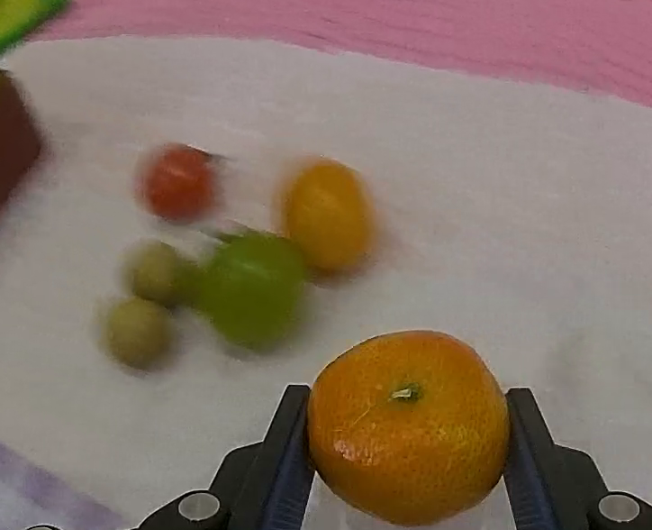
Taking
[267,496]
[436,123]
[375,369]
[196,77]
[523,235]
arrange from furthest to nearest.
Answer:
[196,77]
[436,123]
[523,235]
[375,369]
[267,496]

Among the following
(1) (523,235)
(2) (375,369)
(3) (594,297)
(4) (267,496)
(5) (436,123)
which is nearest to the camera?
(4) (267,496)

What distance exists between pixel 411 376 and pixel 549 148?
16.7 centimetres

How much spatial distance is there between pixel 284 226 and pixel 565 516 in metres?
0.136

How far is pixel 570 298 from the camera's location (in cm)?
18.1

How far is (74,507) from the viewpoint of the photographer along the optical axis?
157 millimetres

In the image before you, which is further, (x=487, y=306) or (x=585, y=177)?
(x=585, y=177)

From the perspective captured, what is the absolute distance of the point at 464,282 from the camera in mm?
191

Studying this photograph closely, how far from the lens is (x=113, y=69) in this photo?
0.315 metres

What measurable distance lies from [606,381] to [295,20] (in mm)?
270

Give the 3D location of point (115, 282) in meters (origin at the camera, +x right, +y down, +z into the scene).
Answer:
(-0.084, 0.007, 0.211)

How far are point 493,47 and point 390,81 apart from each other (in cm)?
6.7

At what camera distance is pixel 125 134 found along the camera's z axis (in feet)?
0.886

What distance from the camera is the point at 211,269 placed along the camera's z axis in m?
0.171

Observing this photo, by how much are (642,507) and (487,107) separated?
0.214 m

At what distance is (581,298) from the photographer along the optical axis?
180 millimetres

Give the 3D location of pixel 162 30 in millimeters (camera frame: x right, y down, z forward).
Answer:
(-113, -154, 337)

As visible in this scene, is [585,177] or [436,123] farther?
[436,123]

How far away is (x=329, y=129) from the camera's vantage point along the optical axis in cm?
25.0

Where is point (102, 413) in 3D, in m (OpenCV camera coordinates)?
(-0.079, 0.051, 0.177)

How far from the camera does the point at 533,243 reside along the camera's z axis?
197 mm

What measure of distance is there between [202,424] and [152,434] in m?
0.018

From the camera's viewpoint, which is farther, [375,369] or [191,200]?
[191,200]
